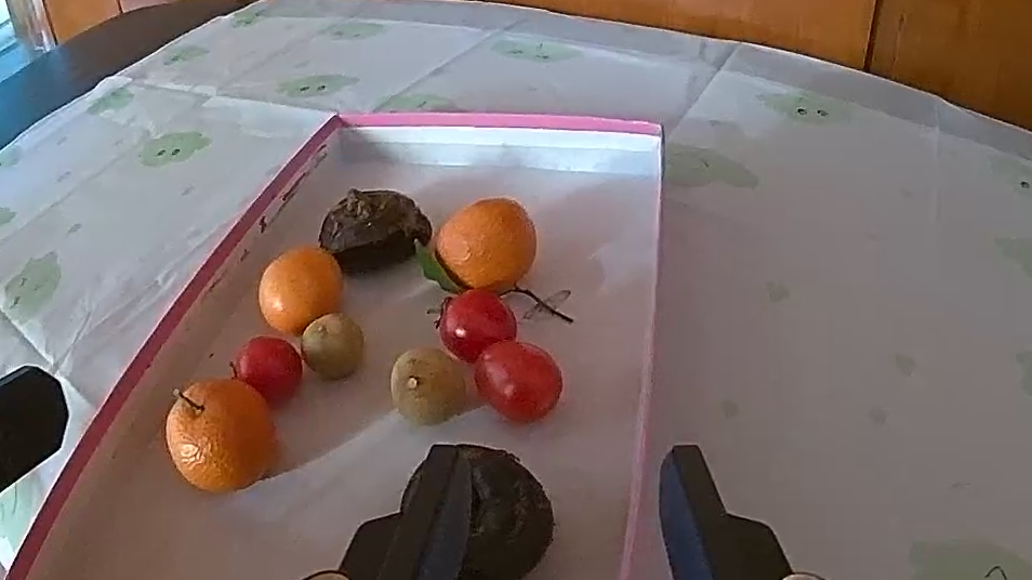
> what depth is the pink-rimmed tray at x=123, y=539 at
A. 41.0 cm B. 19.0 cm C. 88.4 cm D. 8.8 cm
B
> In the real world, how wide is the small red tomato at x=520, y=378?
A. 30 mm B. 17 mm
A
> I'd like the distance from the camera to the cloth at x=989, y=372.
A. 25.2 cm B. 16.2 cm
A
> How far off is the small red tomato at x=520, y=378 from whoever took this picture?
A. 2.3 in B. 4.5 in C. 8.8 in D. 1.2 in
C
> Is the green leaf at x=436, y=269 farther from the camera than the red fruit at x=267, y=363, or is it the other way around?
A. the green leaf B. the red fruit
A
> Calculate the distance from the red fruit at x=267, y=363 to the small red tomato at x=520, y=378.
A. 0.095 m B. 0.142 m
A
